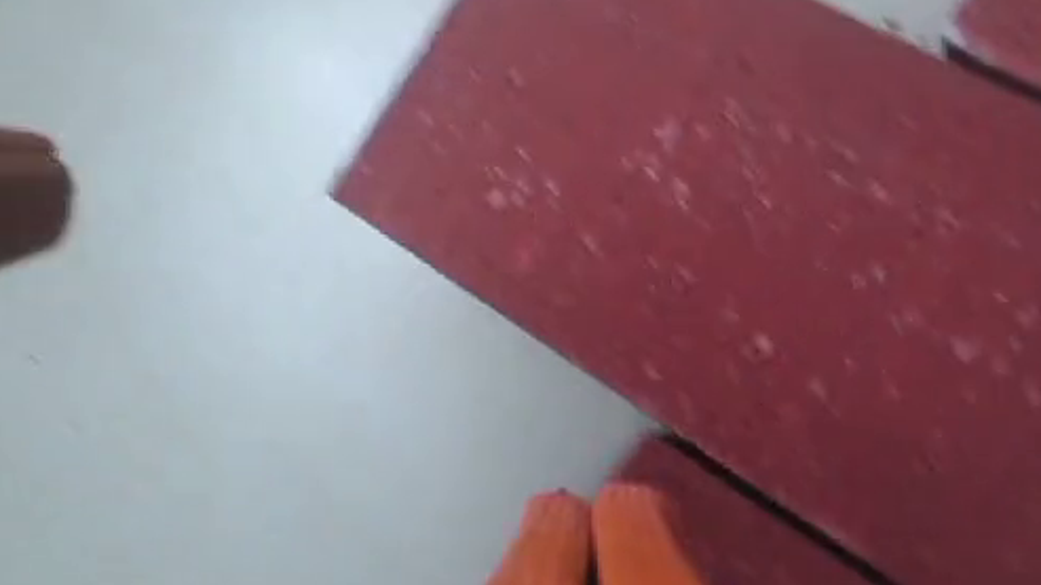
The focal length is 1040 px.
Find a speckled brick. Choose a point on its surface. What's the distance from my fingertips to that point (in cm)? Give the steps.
Where the fingertips would meet: pixel (596, 567), depth ≈ 12.0 cm
Speckled brick: pixel (963, 326), depth ≈ 24.9 cm
Forward = object depth − fingertip depth = 24.9 − 12.0 = 12.9 cm
Right of the fingertips ≈ 8.7 cm
Down from the fingertips ≈ -2.4 cm
Straight-line distance = √(forward² + right² + down²) = √(12.9² + 8.7² + (-2.4)²) = 15.7 cm
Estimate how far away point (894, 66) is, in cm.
26.2
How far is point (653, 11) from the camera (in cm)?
28.2
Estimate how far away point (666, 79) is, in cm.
27.8
